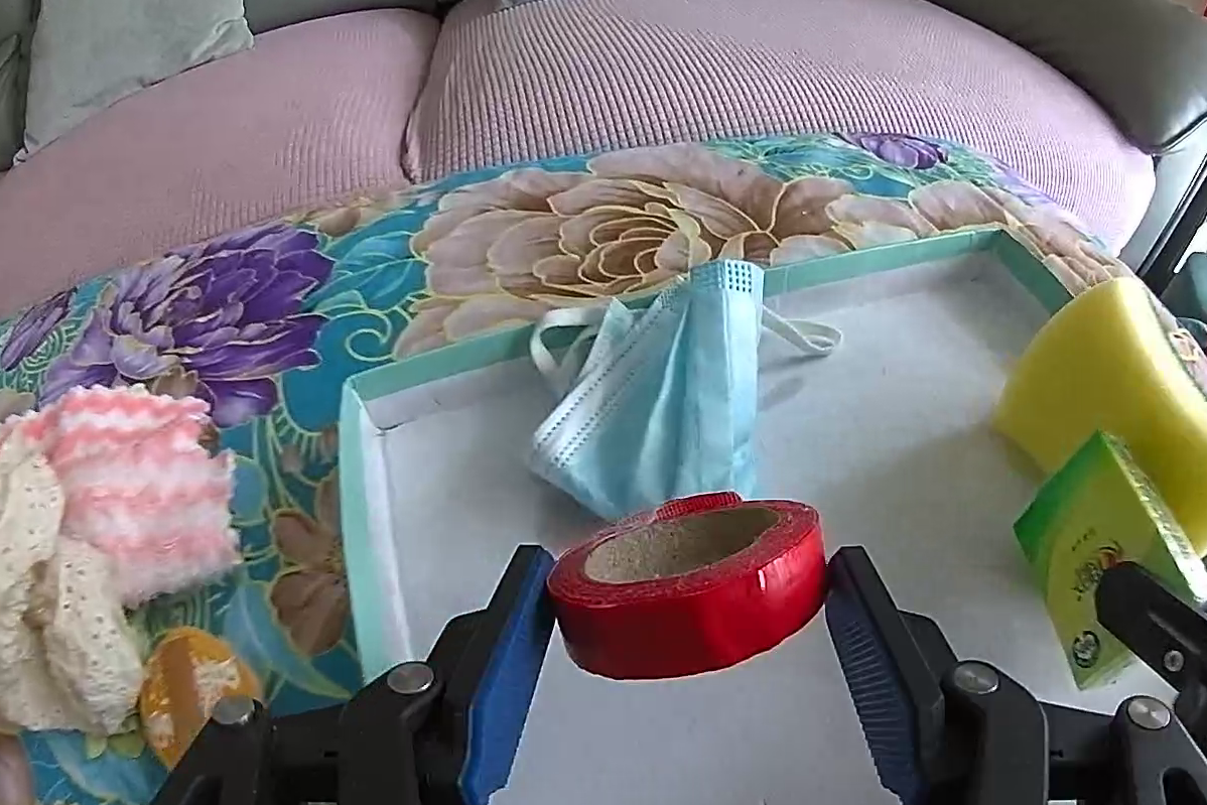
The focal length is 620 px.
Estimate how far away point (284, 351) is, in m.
0.235
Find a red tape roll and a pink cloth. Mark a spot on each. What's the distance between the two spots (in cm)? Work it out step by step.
Red tape roll: at (696, 584), depth: about 9.4 cm
Pink cloth: at (668, 61), depth: about 44.0 cm
Offset in the image plane: about 30.1 cm
Depth offset = 44.0 - 9.4 = 34.6 cm
Total distance = sqrt(offset in the image plane^2 + depth offset^2) = sqrt(30.1^2 + 34.6^2) = 45.9 cm
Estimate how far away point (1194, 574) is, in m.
0.117
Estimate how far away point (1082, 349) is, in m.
0.174
